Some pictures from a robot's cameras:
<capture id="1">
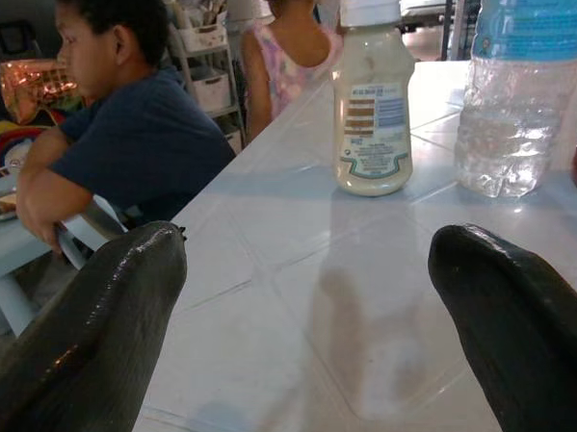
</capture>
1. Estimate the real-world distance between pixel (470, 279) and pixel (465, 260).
0.004 m
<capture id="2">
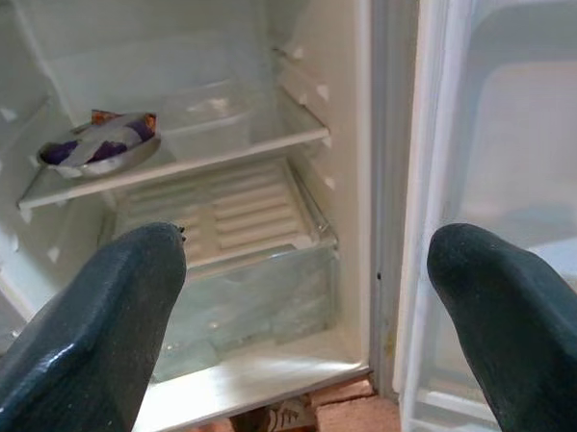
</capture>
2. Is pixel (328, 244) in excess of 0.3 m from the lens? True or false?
True
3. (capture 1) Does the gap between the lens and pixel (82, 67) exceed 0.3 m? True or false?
True
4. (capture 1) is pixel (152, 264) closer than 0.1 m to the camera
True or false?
True
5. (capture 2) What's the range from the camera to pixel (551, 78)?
0.272 m
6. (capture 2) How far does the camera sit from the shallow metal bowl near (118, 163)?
0.465 m
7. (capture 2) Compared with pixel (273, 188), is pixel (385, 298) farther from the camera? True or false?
False
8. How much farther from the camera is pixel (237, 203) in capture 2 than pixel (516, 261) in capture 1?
0.584 m
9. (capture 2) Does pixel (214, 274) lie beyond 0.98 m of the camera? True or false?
False
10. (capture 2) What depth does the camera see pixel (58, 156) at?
0.474 m
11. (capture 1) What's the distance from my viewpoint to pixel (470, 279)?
0.084 m
